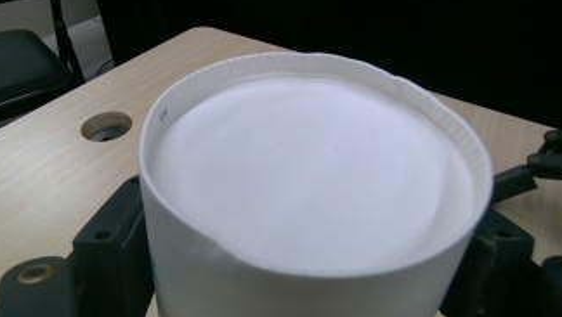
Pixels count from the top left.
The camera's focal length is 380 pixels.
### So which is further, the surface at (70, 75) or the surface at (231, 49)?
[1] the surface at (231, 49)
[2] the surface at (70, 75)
2

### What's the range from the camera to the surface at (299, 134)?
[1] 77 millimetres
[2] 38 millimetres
1

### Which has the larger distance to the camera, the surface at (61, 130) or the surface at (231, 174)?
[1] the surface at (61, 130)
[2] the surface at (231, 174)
1

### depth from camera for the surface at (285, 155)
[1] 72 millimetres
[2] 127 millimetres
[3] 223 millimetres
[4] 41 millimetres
1

